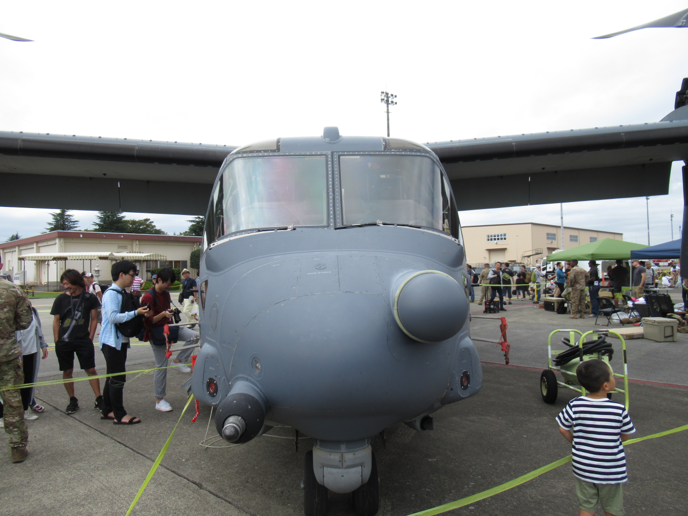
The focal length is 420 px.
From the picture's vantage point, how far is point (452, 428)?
14.1 feet

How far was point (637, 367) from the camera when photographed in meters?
6.76

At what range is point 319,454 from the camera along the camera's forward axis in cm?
216

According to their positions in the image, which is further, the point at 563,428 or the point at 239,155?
the point at 239,155

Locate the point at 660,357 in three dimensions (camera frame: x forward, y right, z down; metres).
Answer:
(7.43, 5.61, 1.76)

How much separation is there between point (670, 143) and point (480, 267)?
48.5 meters

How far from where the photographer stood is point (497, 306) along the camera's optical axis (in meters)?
15.5

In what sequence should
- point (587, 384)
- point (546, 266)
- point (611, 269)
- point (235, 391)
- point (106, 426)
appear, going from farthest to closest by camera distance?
point (546, 266)
point (611, 269)
point (106, 426)
point (587, 384)
point (235, 391)

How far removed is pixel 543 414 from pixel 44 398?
20.4 ft

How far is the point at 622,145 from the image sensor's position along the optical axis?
19.7 ft

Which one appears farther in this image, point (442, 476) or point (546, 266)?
point (546, 266)

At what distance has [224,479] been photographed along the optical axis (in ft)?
10.7

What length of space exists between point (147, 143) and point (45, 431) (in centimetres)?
378

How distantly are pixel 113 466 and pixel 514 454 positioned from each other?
3.43m

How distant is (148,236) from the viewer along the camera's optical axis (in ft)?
133

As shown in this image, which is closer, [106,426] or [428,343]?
[428,343]

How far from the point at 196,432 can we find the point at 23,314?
6.42 ft

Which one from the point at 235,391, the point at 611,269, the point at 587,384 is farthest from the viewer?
the point at 611,269

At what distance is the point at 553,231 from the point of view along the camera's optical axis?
6662cm

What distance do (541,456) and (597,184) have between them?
623 centimetres

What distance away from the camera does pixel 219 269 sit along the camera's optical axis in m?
2.89

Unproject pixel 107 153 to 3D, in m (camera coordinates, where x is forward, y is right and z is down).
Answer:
(5.90, -3.33, -1.47)

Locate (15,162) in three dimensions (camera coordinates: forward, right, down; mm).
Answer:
(6410, -5031, -1460)
